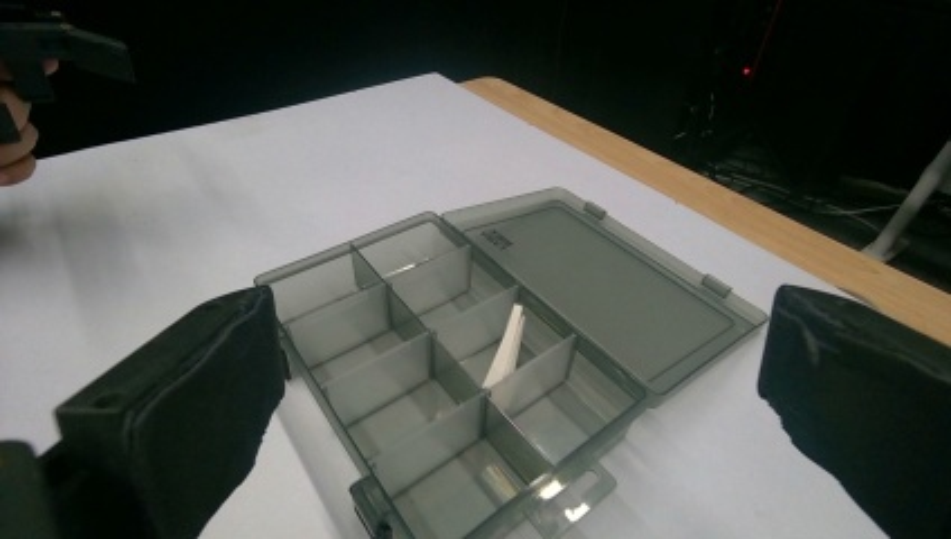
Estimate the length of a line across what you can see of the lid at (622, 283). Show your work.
Physical size: about 19.5 cm
Edge pixels: (514, 197), (712, 356)
Size in the image = sqrt((712 - 514)^2 + (356 - 197)^2) = 254 px
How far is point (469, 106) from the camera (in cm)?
60.1
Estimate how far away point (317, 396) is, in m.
0.241
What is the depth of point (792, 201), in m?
1.567
